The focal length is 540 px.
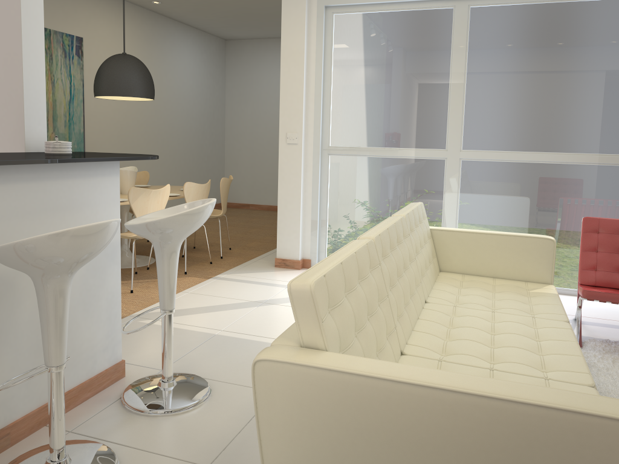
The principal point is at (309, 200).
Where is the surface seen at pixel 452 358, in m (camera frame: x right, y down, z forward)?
(0.59, 0.65, 2.20)

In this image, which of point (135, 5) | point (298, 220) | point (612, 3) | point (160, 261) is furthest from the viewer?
point (135, 5)

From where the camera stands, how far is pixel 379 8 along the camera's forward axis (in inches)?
202

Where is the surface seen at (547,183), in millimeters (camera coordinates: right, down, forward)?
(2138, -148, 4810)

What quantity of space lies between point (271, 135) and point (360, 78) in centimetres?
489

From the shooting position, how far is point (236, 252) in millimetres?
6318

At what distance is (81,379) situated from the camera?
8.66 ft

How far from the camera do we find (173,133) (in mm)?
8680

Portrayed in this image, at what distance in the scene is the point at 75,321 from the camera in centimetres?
258

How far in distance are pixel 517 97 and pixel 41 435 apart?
173 inches

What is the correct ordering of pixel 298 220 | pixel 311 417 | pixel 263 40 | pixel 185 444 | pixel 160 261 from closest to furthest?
pixel 311 417
pixel 185 444
pixel 160 261
pixel 298 220
pixel 263 40

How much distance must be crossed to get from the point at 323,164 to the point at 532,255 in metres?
2.50

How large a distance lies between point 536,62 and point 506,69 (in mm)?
255

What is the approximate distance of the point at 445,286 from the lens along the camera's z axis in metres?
3.30

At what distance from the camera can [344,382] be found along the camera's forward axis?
1350 millimetres

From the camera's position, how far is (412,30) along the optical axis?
5.08 metres

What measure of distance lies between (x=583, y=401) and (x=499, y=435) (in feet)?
0.66

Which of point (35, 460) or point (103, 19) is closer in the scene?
point (35, 460)

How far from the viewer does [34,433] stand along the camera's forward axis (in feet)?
7.74

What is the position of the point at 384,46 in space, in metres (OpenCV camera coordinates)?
(0.72, -1.49, 5.18)

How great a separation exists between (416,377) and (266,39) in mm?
9264

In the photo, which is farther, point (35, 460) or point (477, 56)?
point (477, 56)

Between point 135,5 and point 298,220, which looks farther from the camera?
point 135,5
